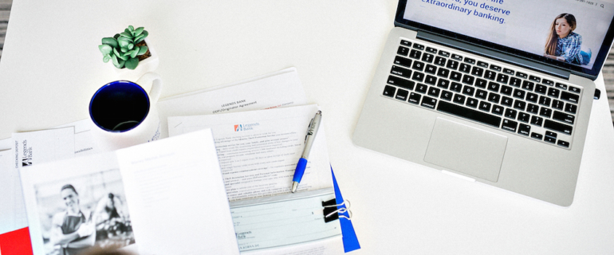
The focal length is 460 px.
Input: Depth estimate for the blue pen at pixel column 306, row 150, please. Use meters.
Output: 0.63 m.
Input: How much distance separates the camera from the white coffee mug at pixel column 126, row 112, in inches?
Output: 23 in.
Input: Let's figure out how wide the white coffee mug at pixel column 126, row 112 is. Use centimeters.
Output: 12 cm.
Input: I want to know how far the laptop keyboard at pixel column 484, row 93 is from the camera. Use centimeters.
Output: 67 cm.
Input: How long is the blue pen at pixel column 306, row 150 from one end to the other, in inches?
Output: 5 in.
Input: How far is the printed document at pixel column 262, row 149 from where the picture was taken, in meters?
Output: 0.64 m.
